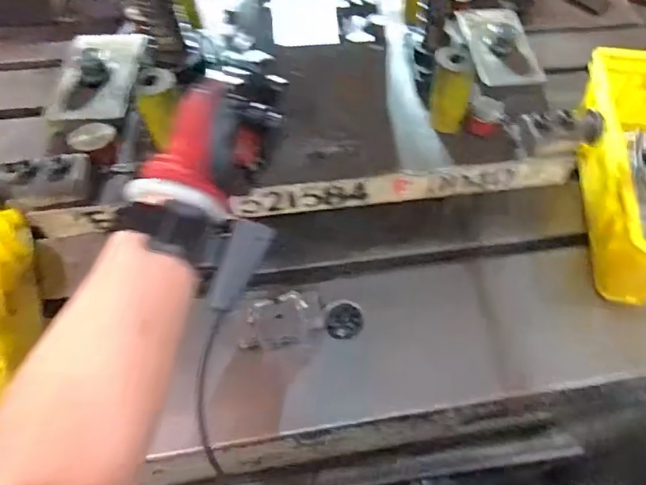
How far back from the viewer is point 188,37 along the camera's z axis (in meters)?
0.64

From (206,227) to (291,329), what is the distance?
256 millimetres

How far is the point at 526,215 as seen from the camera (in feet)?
2.23

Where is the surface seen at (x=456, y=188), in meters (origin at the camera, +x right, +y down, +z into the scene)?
(0.159, -0.064, 0.603)

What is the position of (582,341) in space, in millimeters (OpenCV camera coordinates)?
(319, 122, 620)

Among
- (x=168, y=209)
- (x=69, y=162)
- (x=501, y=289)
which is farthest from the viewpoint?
(x=501, y=289)

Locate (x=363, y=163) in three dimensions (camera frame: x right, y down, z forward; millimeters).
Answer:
(49, -93, 612)

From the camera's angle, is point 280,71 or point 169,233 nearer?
point 169,233

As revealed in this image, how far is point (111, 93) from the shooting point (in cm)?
64.9

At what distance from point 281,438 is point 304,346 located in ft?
0.31

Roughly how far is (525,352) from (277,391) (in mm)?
291

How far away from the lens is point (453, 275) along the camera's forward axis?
645mm

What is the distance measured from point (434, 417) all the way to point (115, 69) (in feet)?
1.79

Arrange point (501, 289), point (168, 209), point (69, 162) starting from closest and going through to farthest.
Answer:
point (168, 209) → point (69, 162) → point (501, 289)

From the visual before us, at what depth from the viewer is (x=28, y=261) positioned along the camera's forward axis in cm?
70.9

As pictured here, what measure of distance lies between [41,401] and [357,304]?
14.76 inches

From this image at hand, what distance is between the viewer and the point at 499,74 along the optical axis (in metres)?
0.62

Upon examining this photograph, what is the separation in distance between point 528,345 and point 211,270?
409 mm

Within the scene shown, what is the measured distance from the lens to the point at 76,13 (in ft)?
2.46

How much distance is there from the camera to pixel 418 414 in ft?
1.98

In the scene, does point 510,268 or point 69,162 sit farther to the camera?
point 510,268

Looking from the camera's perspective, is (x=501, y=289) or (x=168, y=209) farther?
(x=501, y=289)

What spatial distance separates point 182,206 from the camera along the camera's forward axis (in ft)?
1.24
